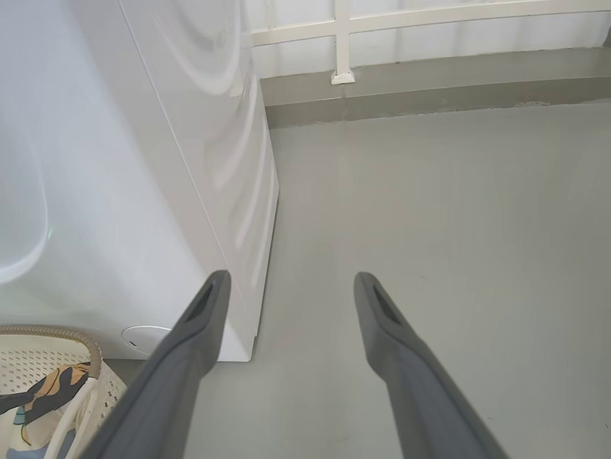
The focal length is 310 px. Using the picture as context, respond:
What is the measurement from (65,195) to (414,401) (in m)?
0.255

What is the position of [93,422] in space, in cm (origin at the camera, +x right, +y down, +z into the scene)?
(-20.9, 19.1, 28.5)

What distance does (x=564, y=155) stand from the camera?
0.660 meters

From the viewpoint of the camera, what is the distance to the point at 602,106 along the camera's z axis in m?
0.774

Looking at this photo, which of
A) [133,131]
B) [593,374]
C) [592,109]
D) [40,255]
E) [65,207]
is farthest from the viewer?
[592,109]

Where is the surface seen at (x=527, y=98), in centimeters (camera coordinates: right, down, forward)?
(56.3, -33.2, 80.1)

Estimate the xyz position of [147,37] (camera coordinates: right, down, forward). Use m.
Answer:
(-0.105, -0.128, 0.194)

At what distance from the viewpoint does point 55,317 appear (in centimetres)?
34.6

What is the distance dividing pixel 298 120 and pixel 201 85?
59.8cm

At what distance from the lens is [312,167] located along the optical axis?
0.742 metres

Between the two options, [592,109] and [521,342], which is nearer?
[521,342]

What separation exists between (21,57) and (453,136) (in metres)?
0.809

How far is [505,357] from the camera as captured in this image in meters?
0.394

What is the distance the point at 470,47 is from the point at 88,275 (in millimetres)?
1090

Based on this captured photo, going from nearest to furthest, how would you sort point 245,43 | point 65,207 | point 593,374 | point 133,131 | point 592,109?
point 133,131 → point 65,207 → point 593,374 → point 245,43 → point 592,109

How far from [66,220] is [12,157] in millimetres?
59

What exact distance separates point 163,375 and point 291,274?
46.4cm

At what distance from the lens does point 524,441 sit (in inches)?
13.03

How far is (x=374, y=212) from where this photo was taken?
61.0 centimetres

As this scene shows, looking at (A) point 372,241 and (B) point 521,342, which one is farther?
(A) point 372,241

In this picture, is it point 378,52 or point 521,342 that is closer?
point 521,342

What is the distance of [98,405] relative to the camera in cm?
29.7

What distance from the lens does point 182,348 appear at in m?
0.069
